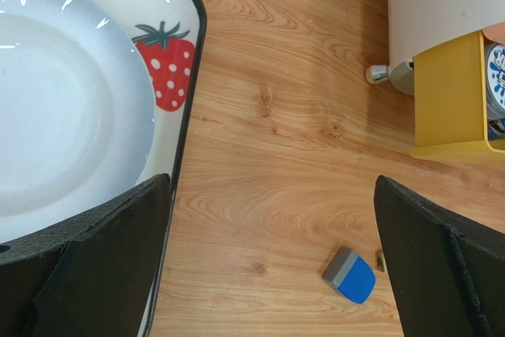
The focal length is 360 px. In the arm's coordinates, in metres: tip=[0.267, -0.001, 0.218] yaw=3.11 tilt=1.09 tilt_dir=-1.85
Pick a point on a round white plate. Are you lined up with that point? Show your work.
Round white plate: at (12, 103)
Going straight down, the gripper lands at: (177, 192)
Gap right in the image ≈ -0.133 m
Gap up in the image ≈ 0.066 m
Image right, in the arm's axes = (cos(yaw), sin(yaw)) = (cos(3.11), sin(3.11)) = (-1.000, 0.032)
Image up, in the arm's axes = (-sin(yaw), cos(yaw)) = (-0.032, -1.000)
Move = gap right · image right + gap up · image up = -0.133 · (-1.000, 0.032) + 0.066 · (-0.032, -1.000) = (0.131, -0.070) m
New position = tip + move = (0.267, -0.001) + (0.131, -0.070) = (0.398, -0.071) m
Length of the move = √(0.131² + (-0.070)²) = 0.149 m
Lined up (within 0.02 m)? 0.149 ≥ 0.02, so no
